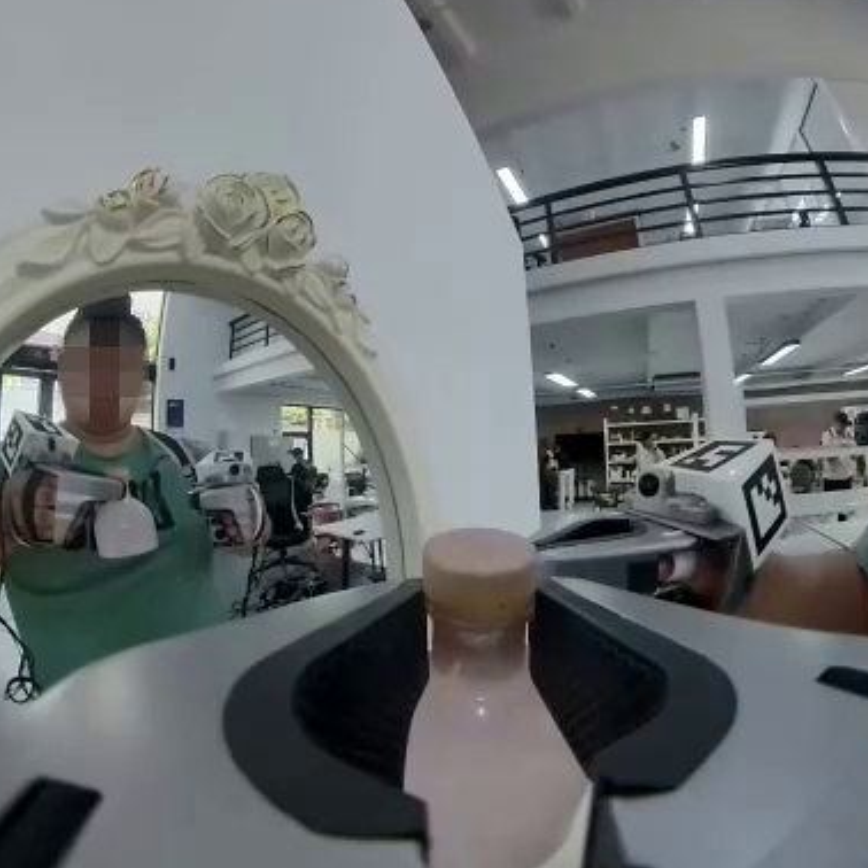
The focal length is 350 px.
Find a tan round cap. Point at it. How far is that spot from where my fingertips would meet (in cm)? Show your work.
Where the fingertips would meet: pixel (510, 568), depth ≈ 11.0 cm
Tan round cap: pixel (476, 570), depth ≈ 9.8 cm
Ahead = object depth - fingertip depth = 9.8 - 11.0 = -1.2 cm
Right of the fingertips ≈ -1.1 cm
Down from the fingertips ≈ -0.5 cm
Total distance = √(ahead² + right² + down²) = √((-1.2)² + (-1.1)² + (-0.5)²) = 1.7 cm
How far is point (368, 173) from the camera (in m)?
0.360
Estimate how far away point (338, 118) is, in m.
0.311
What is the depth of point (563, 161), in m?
3.989
